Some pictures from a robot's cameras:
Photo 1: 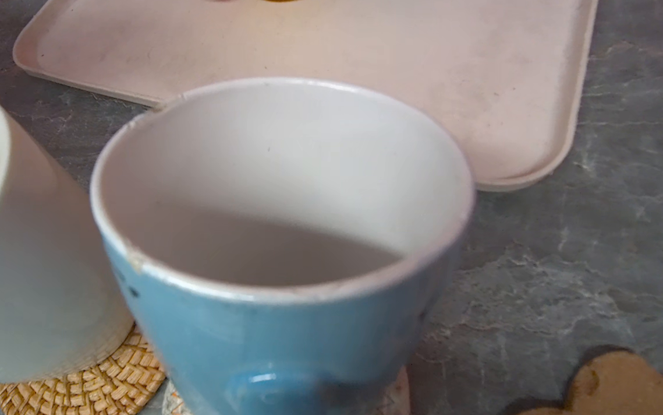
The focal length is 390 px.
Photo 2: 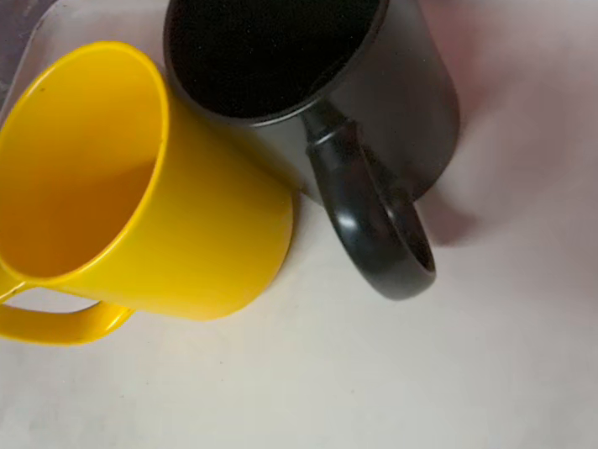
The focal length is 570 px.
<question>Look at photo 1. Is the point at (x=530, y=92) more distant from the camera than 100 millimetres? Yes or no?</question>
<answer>yes</answer>
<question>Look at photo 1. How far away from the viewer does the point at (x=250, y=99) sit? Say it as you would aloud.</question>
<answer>one hundred five millimetres</answer>
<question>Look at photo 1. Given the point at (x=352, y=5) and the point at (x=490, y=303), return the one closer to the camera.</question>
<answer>the point at (x=490, y=303)</answer>
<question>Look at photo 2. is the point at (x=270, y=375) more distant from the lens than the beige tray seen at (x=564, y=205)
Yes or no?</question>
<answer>yes</answer>
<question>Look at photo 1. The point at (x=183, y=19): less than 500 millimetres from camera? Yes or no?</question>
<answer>yes</answer>
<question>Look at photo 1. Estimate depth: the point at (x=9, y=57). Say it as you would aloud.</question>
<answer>two hundred ninety-nine millimetres</answer>
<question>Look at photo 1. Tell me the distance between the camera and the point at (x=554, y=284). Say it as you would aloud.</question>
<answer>one hundred eighty-five millimetres</answer>
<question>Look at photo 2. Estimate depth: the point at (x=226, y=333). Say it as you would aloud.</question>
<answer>two hundred sixty-one millimetres</answer>
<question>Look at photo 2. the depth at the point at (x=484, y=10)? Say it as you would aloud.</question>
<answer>two hundred forty-two millimetres</answer>
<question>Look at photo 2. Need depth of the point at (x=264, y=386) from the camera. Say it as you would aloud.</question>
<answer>two hundred forty-seven millimetres</answer>
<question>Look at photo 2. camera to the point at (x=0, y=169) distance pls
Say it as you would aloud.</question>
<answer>two hundred seven millimetres</answer>
